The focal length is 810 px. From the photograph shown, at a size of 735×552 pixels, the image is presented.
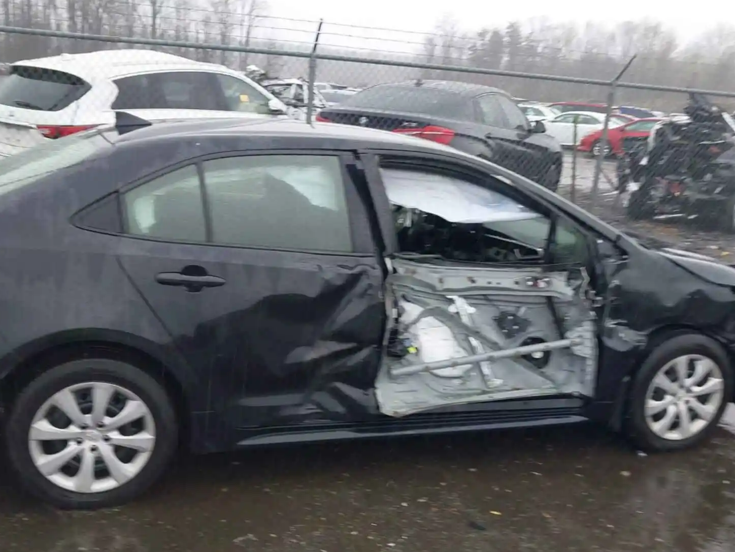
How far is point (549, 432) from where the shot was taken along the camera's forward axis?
15.2 feet

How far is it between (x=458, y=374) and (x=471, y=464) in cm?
47

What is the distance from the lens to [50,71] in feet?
25.0

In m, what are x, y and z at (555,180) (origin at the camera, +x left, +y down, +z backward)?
(-2.41, -1.23, -10.66)

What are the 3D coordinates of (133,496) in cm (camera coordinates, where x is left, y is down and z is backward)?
(101, 95, -345)

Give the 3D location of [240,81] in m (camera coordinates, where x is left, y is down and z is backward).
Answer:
(1.39, -2.12, -8.84)

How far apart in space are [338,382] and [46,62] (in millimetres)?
5646

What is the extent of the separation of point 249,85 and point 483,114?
106 inches

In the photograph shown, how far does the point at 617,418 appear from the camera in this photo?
427 cm

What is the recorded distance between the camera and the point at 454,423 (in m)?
3.97

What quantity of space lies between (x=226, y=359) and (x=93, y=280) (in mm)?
651

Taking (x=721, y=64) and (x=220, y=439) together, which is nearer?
(x=220, y=439)

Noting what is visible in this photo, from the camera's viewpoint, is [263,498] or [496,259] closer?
[263,498]

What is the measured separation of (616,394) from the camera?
4.22 meters

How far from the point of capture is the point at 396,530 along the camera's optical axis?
137 inches

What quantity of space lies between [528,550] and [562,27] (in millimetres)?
26871

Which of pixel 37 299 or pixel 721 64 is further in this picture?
pixel 721 64

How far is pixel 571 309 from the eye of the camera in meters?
4.26

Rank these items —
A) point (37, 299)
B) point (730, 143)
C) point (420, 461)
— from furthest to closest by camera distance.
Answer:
1. point (730, 143)
2. point (420, 461)
3. point (37, 299)

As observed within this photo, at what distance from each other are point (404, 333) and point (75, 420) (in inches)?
63.5

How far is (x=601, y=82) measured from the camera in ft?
27.9

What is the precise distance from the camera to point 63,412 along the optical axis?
3278mm

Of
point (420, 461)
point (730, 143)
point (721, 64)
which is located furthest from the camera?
point (721, 64)
